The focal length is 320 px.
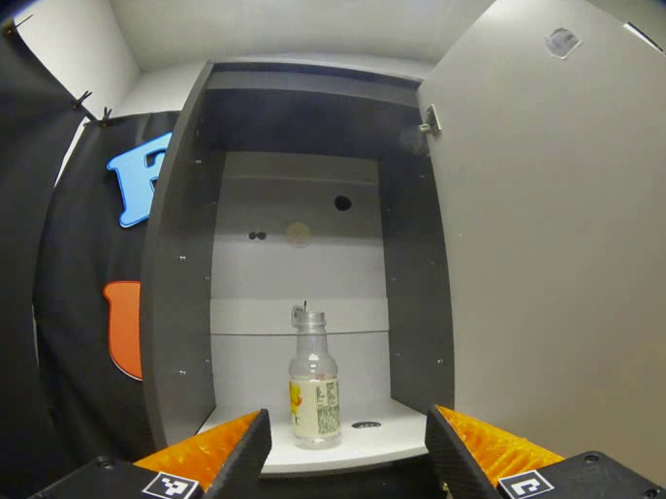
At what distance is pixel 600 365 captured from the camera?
14.4 centimetres

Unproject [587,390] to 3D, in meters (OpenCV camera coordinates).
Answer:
(0.187, 0.114, 0.147)

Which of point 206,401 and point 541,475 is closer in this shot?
point 541,475

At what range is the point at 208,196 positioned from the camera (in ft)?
1.65

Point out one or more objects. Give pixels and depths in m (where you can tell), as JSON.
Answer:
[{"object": "white shelf", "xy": [367, 449], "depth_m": 0.298}, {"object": "grey cabinet", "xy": [177, 264], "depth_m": 0.348}, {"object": "clear bottle", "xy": [314, 394]}]

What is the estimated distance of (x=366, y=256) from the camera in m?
0.62

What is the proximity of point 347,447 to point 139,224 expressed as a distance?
2.613 ft

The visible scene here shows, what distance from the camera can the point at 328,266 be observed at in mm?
592

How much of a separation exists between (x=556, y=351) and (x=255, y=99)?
52.7cm

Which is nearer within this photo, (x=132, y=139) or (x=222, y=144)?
(x=222, y=144)

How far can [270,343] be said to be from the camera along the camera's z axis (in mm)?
529

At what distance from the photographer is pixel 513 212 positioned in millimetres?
256

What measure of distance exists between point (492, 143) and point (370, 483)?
2.138 ft

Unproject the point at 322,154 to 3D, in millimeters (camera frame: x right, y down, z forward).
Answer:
(-26, -242, 665)

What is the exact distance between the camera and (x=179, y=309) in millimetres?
348

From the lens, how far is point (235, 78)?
0.40 metres

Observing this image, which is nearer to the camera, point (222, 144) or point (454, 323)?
point (454, 323)

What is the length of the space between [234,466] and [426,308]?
37.9 centimetres
